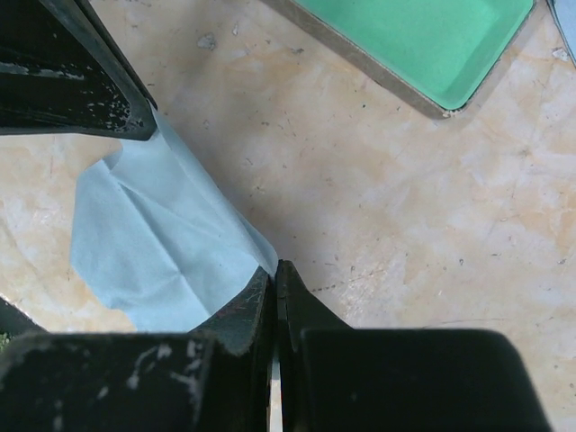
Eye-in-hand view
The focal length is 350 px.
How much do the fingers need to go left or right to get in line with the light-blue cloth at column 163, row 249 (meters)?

0.057 m left

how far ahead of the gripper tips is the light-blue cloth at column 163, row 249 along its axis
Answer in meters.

0.018 m

